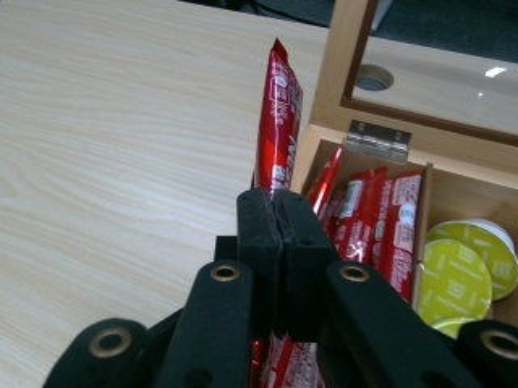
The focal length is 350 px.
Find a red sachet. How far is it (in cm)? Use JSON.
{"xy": [400, 223], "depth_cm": 18.9}
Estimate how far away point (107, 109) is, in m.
0.369
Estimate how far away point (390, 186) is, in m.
0.214
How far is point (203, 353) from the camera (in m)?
0.051
